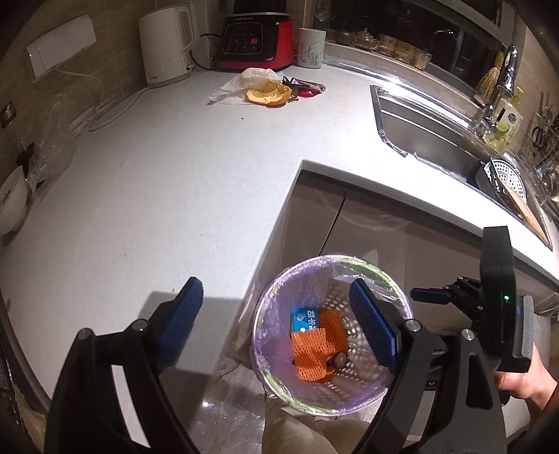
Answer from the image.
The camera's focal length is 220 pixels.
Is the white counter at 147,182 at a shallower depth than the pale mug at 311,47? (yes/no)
yes

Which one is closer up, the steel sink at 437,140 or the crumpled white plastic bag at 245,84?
the crumpled white plastic bag

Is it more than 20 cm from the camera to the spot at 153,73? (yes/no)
yes

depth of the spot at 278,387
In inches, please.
~9.4 in

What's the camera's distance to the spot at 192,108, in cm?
~35.0 cm

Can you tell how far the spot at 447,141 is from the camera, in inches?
~20.3 in

